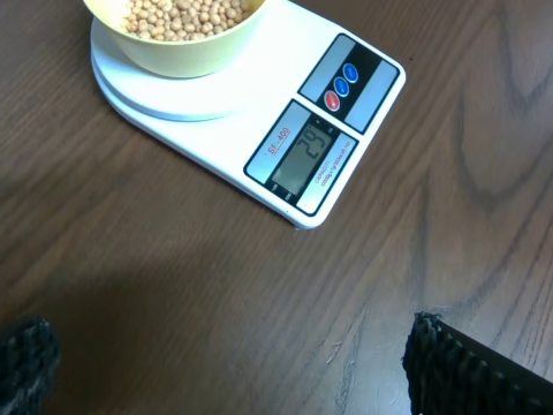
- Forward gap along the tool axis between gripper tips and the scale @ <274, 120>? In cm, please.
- 18 centimeters.
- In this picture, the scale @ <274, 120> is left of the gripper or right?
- Right.
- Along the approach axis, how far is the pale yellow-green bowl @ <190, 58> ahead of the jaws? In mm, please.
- 160 millimeters.
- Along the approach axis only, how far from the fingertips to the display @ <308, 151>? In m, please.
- 0.17 meters.
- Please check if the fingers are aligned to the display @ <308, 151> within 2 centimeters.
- No.
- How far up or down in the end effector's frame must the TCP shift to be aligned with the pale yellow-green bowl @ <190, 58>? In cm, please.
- Up: 6 centimeters.
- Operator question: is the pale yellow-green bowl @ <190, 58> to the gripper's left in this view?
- Yes.
